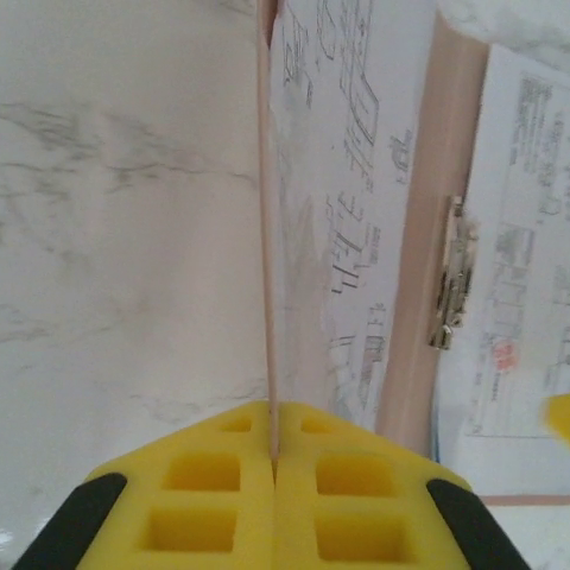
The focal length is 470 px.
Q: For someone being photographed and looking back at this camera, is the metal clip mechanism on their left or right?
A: left
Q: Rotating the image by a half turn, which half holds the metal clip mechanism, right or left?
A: left
